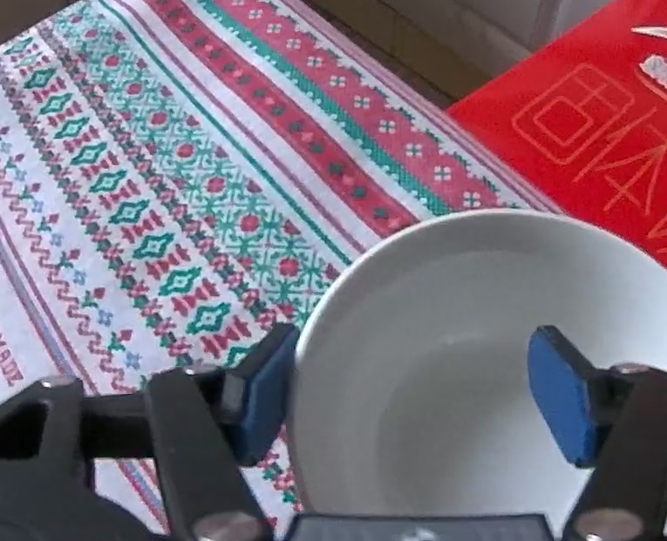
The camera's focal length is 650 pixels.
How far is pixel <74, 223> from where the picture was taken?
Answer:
224mm
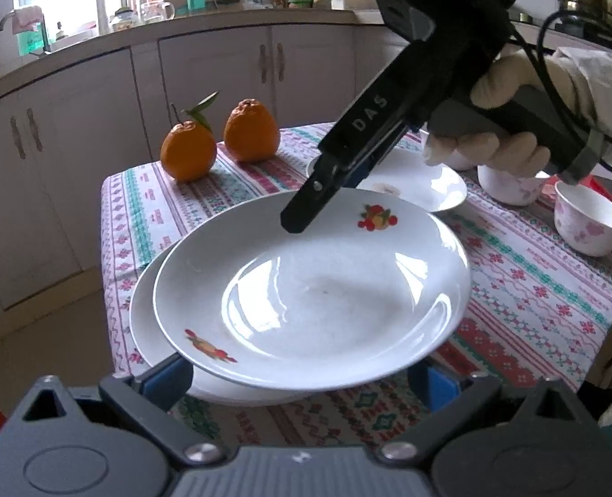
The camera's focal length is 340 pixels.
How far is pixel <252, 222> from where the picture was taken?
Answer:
217mm
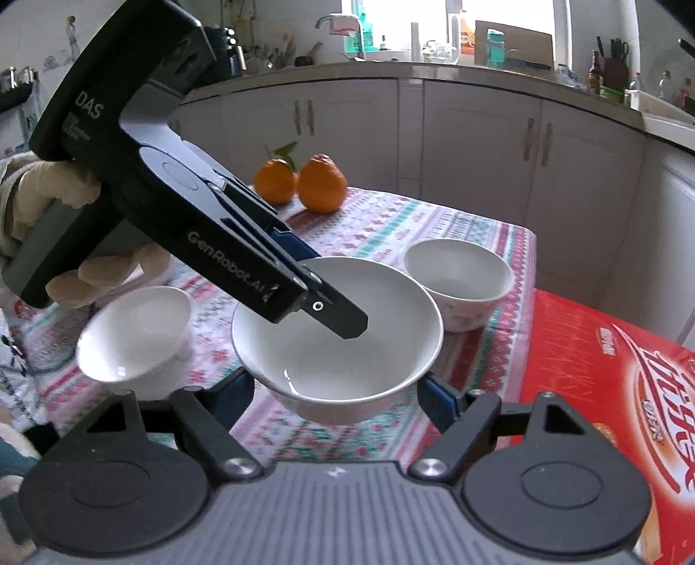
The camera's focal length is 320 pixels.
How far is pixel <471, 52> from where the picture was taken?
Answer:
993mm
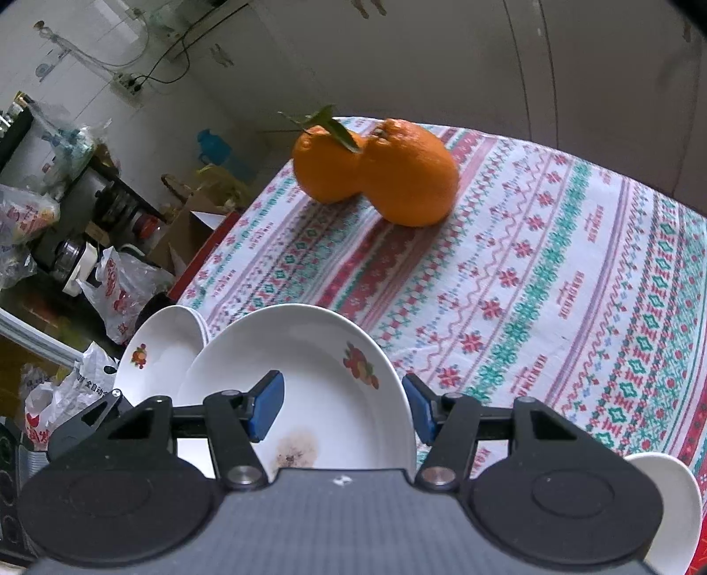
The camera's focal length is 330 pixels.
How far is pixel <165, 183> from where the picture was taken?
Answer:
1418mm
